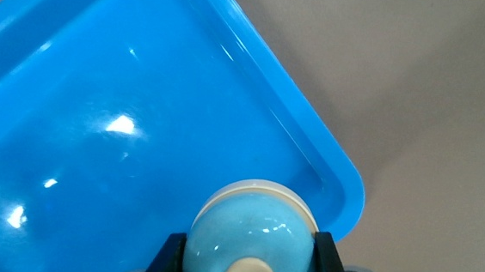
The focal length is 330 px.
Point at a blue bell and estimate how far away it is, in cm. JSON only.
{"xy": [248, 262], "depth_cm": 12.4}
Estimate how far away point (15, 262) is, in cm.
25.9
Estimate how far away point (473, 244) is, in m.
0.274
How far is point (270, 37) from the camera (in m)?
0.247
